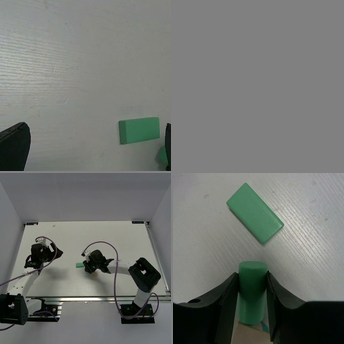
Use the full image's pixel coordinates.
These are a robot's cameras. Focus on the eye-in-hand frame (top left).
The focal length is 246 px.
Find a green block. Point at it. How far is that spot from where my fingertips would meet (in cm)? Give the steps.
Where the fingertips would meet: pixel (96, 129), depth: about 14.9 cm
Green block: pixel (139, 130), depth: about 33.0 cm
Ahead = object depth - fingertip depth = 33.0 - 14.9 = 18.1 cm
Right of the fingertips: about 5.2 cm
Down from the fingertips: about 2.2 cm
Total distance = sqrt(ahead^2 + right^2 + down^2) = sqrt(18.1^2 + 5.2^2 + 2.2^2) = 19.0 cm
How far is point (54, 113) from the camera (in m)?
0.283
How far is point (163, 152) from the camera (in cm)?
37.1
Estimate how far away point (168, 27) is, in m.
0.387
